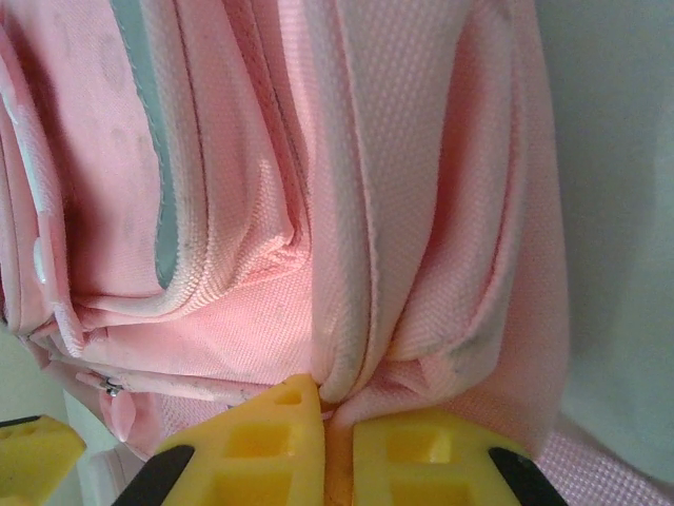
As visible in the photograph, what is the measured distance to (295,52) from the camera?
6.5 centimetres

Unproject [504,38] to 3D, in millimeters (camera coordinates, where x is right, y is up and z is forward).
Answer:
(28, 35, 67)

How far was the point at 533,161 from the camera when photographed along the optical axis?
7.7 cm

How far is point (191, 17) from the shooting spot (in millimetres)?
75

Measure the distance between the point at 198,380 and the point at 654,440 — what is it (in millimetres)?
125

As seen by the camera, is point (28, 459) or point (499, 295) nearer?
point (499, 295)

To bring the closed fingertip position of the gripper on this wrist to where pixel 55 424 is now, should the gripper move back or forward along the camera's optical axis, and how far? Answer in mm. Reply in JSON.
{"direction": "forward", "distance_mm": 137}

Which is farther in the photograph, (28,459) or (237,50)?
(28,459)

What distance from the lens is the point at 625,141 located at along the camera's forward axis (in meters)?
0.09

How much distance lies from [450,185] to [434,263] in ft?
0.05

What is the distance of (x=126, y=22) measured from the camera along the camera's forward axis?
0.253 feet

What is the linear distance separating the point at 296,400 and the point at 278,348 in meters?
0.03

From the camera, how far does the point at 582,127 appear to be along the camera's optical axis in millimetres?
89

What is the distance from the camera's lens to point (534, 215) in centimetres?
8.0

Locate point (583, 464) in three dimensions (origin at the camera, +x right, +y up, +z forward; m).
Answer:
(0.059, -0.050, 0.097)

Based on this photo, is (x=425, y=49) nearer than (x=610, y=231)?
Yes

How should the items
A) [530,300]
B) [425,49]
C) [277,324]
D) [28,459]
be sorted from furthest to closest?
[28,459], [277,324], [530,300], [425,49]

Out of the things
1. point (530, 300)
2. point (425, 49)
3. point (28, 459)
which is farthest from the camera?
point (28, 459)

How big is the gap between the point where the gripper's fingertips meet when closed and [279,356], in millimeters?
24

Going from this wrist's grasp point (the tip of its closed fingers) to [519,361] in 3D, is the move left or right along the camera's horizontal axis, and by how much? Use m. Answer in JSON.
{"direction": "right", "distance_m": 0.037}

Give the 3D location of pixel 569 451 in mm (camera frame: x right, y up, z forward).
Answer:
(57, -48, 99)

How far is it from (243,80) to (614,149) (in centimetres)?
7.8

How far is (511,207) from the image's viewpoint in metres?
0.07

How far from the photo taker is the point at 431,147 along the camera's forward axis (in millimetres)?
69

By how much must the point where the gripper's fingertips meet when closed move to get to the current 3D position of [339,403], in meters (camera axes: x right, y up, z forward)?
(0.000, 0.005, -0.015)

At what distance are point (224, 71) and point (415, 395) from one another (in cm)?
7.2
